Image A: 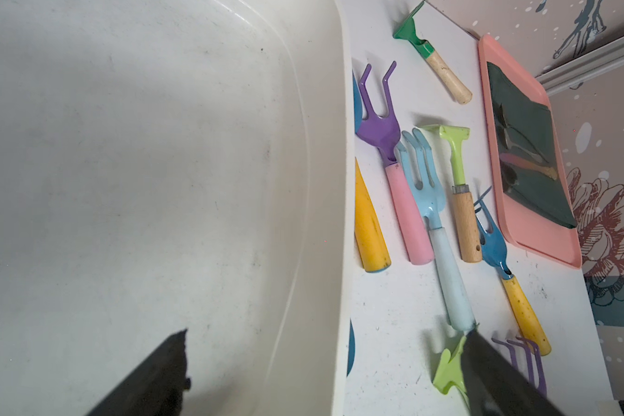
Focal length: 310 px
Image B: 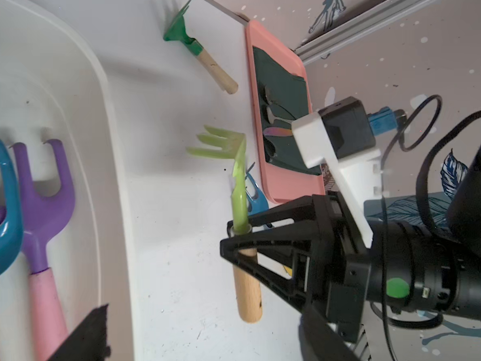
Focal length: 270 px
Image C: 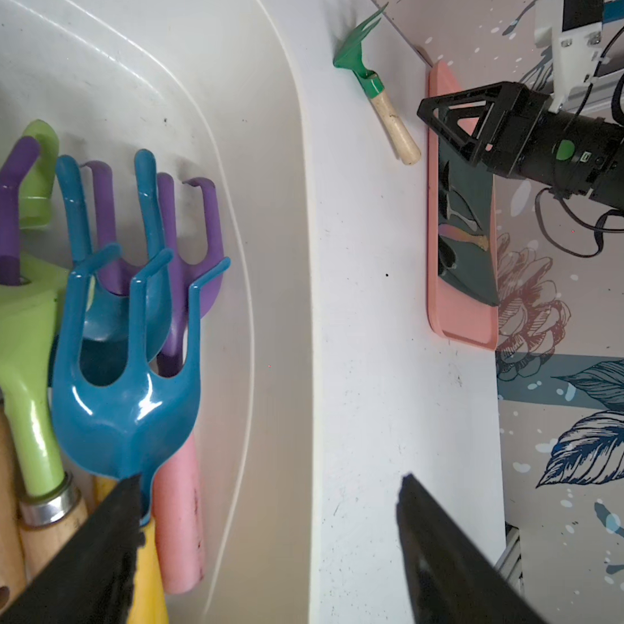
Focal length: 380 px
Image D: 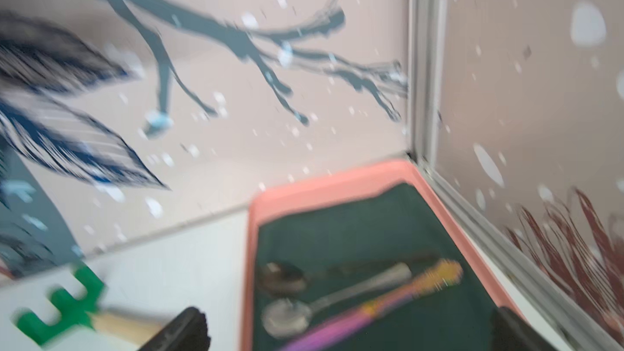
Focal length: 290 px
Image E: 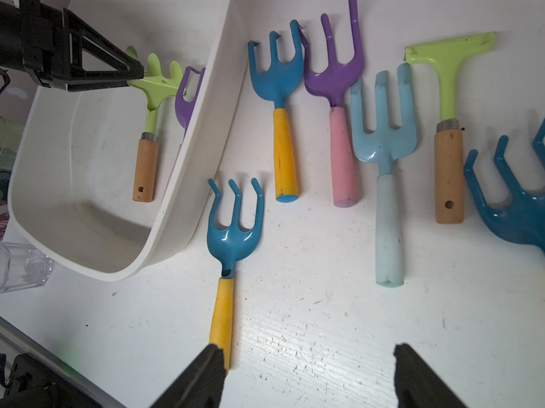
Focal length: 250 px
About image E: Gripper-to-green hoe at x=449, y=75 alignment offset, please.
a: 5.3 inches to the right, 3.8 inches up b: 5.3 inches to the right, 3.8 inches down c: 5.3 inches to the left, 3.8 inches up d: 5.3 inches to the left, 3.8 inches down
a
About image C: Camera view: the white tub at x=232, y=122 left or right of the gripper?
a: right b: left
b
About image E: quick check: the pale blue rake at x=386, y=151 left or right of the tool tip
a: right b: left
a
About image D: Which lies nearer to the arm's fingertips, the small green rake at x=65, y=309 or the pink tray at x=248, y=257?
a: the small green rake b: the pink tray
b
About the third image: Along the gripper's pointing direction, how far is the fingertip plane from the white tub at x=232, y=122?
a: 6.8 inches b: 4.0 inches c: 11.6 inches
a
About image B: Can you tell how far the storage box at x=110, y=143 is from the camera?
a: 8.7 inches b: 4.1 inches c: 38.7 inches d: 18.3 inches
a
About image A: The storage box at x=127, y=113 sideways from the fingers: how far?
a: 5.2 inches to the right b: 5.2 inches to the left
b
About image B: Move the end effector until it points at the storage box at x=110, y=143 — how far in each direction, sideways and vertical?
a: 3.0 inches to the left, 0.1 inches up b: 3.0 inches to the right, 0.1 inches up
a
